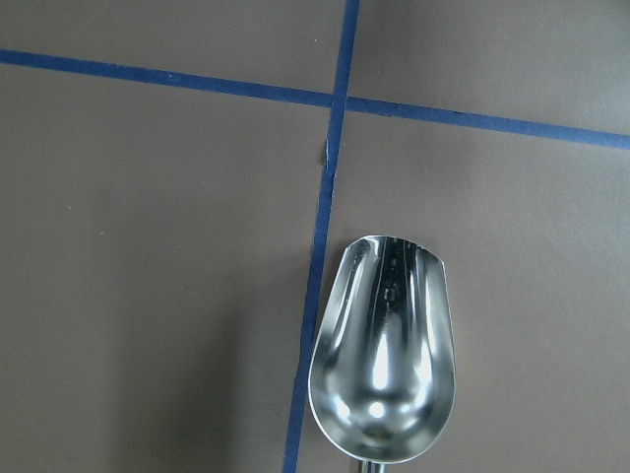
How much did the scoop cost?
The photo can't show that.
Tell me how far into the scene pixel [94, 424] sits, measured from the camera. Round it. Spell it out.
thirty-three centimetres
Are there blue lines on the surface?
Yes, there are.
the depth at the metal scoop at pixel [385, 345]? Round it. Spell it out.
thirty-two centimetres
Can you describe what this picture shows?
A shiny metal scoop lies on a grayish-brown tiled surface with dark blue lines between the tiles.
